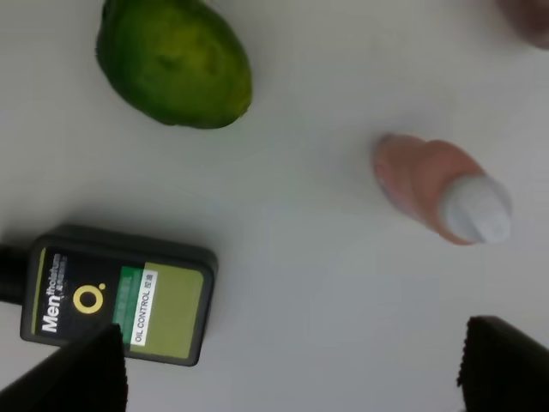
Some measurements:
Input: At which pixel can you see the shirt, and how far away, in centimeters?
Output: I can't tell, because I don't see any shirt.
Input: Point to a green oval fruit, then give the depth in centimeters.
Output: (173, 61), 26 cm
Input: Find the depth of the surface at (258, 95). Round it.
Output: 32 cm.
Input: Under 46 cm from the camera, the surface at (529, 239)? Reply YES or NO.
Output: YES.
